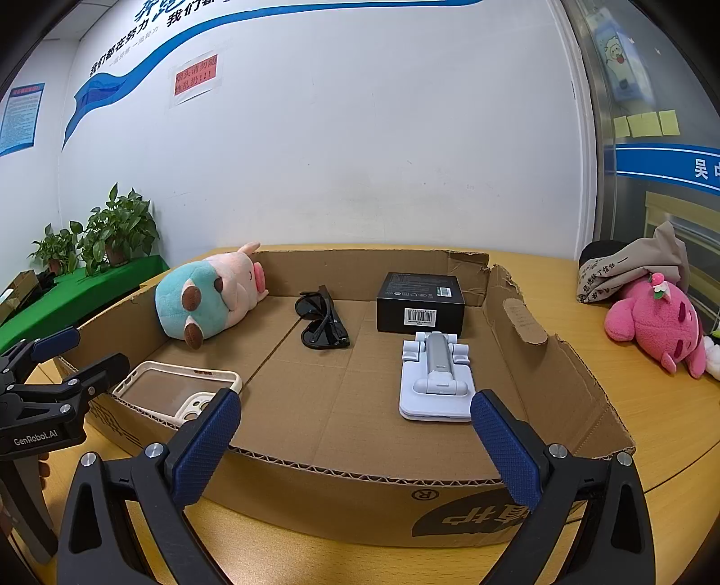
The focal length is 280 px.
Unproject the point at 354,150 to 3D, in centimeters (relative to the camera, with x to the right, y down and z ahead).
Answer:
(0.0, -45.0, 69.0)

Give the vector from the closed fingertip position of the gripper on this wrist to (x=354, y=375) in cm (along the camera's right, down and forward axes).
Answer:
(-0.1, 2.6, 12.8)

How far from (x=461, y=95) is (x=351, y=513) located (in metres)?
0.89

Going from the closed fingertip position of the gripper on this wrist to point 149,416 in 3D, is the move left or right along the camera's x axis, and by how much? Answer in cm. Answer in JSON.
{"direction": "left", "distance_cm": 10.8}

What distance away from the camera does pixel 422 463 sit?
6.47 inches

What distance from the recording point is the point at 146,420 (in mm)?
106

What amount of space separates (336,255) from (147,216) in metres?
0.99

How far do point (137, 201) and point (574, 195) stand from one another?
1625 mm

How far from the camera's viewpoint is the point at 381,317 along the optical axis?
0.32m

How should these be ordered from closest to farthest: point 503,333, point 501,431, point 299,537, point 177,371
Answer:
point 501,431 < point 299,537 < point 177,371 < point 503,333

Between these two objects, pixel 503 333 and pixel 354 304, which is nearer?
pixel 503 333

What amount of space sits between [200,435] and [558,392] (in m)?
0.22

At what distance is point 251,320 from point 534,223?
817 millimetres

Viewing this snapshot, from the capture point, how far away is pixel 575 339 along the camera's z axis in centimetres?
30.2

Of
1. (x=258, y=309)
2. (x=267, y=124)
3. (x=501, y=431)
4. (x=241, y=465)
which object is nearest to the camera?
(x=501, y=431)

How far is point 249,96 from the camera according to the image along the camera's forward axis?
2.076ft

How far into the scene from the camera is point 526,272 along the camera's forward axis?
567 mm

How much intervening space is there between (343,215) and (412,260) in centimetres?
46.1

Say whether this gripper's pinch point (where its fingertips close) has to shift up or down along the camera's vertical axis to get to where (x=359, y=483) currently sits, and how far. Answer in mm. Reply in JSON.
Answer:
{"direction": "down", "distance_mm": 26}

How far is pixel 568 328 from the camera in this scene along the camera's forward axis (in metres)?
0.33

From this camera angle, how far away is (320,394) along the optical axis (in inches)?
9.15

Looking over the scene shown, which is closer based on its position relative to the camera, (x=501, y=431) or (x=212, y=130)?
(x=501, y=431)

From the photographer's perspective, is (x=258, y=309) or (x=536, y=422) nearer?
(x=536, y=422)

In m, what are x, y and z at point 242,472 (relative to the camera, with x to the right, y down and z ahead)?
(-0.050, 0.072, 0.100)

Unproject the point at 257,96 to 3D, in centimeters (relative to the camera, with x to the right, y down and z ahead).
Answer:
(-30.6, -66.6, 63.2)

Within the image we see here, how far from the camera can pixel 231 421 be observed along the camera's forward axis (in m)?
0.10

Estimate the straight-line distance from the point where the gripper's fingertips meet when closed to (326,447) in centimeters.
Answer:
8.5
